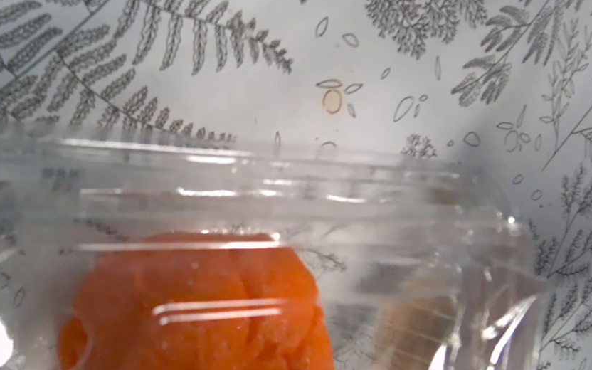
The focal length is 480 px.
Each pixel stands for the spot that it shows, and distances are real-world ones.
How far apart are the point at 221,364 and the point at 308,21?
0.341 feet

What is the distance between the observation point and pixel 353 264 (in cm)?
17.7

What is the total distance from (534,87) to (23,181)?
205 mm

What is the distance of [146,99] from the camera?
12.7 cm

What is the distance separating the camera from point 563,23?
9.55 inches

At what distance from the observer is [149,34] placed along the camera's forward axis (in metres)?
0.127

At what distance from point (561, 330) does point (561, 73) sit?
0.109 meters

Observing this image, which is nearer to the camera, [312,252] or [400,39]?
[312,252]

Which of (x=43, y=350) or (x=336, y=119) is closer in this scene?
(x=43, y=350)

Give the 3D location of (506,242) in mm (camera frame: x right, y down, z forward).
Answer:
(82, 24, 231)

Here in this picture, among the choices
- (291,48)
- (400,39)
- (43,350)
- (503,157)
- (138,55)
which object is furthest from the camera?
(503,157)

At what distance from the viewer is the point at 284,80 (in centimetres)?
15.6

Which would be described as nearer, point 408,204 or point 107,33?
point 107,33

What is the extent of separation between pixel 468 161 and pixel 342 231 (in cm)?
6.5

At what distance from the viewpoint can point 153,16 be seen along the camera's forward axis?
0.418ft

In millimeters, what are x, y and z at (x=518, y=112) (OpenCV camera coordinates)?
(83, -25, 229)

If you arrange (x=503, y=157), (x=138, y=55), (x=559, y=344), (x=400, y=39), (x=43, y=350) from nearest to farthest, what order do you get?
(x=43, y=350)
(x=138, y=55)
(x=400, y=39)
(x=503, y=157)
(x=559, y=344)

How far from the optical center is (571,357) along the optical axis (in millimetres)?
270

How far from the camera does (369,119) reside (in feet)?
0.586

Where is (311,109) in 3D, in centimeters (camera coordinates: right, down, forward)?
(0.3, -2.2, 16.3)

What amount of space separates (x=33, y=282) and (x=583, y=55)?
24.3 cm

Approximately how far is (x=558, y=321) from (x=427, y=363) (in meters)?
0.087

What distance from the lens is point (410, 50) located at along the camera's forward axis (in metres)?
0.189
